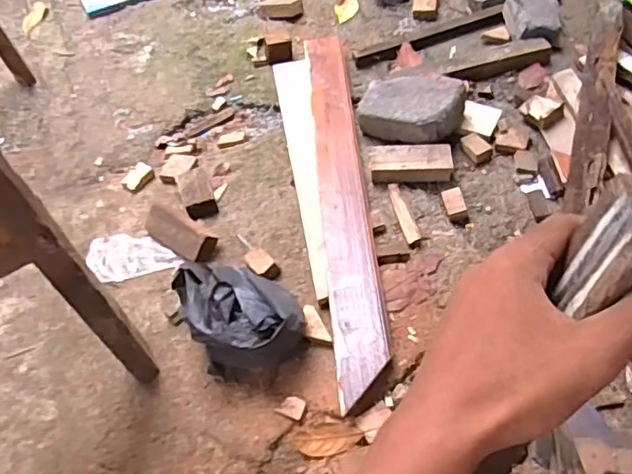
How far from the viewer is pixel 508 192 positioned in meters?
1.07

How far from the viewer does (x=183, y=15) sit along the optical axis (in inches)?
62.01

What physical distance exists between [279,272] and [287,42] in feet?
2.11

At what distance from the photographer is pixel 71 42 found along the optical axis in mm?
1570

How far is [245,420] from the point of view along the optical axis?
0.90 meters

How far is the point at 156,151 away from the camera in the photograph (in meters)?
1.28

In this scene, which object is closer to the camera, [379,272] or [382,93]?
[379,272]

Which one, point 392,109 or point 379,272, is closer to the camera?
point 379,272

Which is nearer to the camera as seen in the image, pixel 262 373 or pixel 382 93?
pixel 262 373

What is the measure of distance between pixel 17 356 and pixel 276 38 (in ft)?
2.84

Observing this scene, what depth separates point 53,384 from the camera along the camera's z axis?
98.6cm

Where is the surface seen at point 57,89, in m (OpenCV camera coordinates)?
(-0.617, -0.358, 1.452)

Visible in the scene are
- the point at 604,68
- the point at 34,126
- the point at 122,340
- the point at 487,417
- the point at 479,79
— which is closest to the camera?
the point at 487,417

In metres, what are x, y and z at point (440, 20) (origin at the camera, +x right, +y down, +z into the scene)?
(0.311, -0.536, 1.408)

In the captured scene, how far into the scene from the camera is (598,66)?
3.679 feet

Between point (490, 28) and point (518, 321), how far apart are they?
4.117 feet

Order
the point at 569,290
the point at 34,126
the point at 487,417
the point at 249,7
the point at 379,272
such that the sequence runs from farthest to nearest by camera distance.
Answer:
the point at 249,7
the point at 34,126
the point at 379,272
the point at 569,290
the point at 487,417

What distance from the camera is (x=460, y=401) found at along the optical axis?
0.24m

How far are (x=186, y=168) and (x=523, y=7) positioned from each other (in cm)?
81.8

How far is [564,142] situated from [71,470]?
0.99 meters

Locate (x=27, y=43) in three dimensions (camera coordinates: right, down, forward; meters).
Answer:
(-0.756, -0.512, 1.592)

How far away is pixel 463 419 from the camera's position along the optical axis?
0.24 meters

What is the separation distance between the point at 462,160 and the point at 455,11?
0.51m
